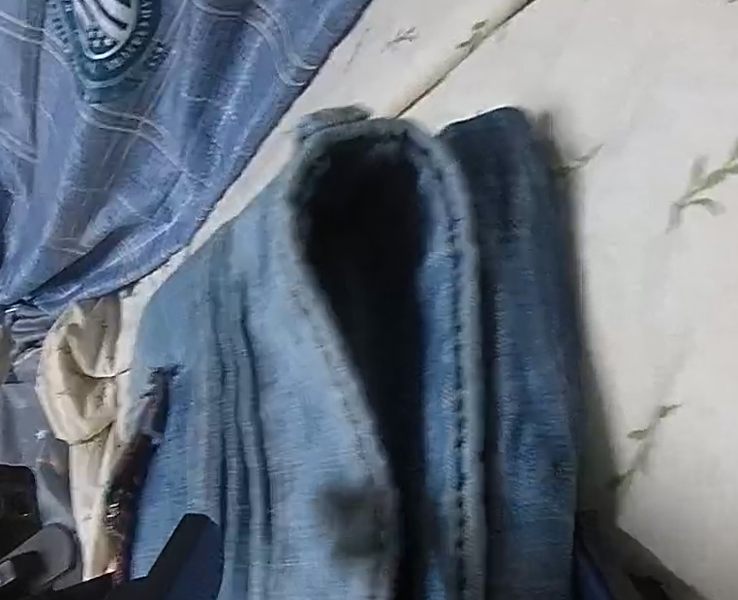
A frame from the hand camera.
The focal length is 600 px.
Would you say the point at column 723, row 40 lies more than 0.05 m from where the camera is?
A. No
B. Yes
B. Yes
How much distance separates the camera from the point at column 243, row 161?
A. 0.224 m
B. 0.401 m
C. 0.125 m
B. 0.401 m
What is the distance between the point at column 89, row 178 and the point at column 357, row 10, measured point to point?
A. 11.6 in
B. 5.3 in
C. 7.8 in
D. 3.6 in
A. 11.6 in
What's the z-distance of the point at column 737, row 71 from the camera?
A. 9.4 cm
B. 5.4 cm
A. 9.4 cm
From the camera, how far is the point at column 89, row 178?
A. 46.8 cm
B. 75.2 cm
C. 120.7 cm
A. 46.8 cm
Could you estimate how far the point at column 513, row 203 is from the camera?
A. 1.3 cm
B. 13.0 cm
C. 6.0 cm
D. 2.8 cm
B. 13.0 cm
